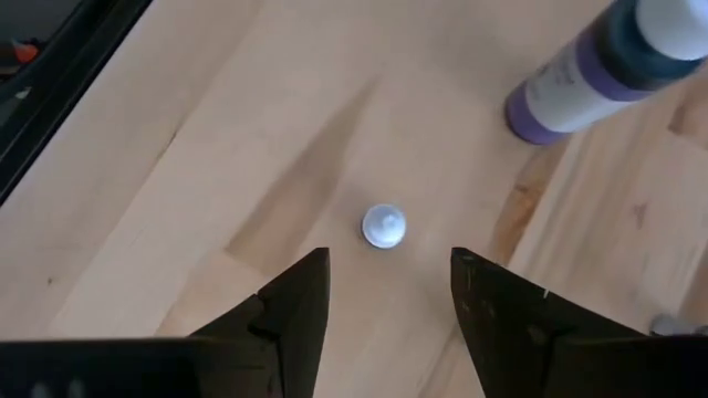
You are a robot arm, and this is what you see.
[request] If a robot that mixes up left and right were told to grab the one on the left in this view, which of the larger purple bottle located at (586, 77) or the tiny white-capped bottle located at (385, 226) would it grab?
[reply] the larger purple bottle
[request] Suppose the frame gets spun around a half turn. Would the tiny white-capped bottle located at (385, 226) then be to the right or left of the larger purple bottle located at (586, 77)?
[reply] right
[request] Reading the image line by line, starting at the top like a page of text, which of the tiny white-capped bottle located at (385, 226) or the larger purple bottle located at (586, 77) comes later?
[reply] the tiny white-capped bottle
